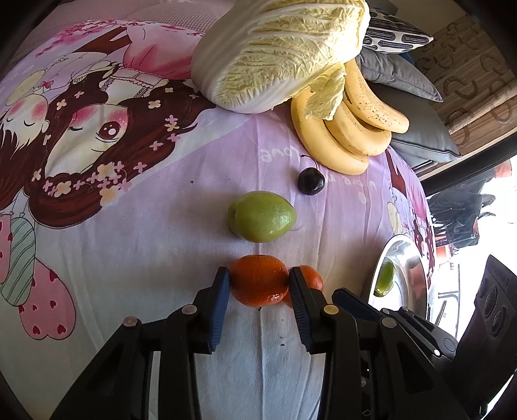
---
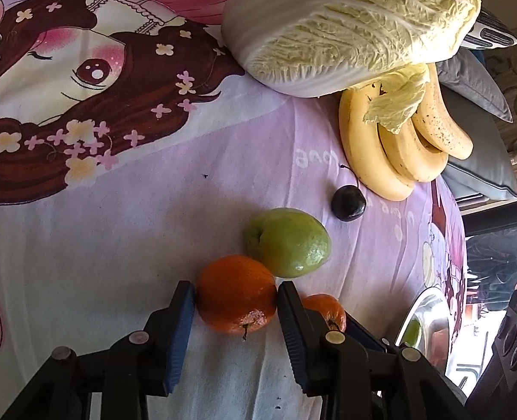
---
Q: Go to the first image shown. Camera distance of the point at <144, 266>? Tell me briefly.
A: It's roughly 11.7 centimetres from the lens.
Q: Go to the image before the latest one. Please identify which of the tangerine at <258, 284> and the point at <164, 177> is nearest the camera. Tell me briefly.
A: The tangerine at <258, 284>, by the look of it.
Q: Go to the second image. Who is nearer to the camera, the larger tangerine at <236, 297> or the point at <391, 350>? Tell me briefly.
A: That's the larger tangerine at <236, 297>.
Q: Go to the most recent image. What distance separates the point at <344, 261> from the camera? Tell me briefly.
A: The point at <344, 261> sits about 19.8 centimetres away.
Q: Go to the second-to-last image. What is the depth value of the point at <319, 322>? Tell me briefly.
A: Roughly 7.5 centimetres from the viewpoint.
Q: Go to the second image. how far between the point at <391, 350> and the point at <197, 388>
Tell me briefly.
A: Around 12.7 centimetres, point to point.
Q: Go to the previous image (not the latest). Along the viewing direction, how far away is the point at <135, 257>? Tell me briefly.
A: Somewhere near 11.6 centimetres.
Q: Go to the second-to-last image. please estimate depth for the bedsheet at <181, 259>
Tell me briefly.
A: Somewhere near 13.1 centimetres.
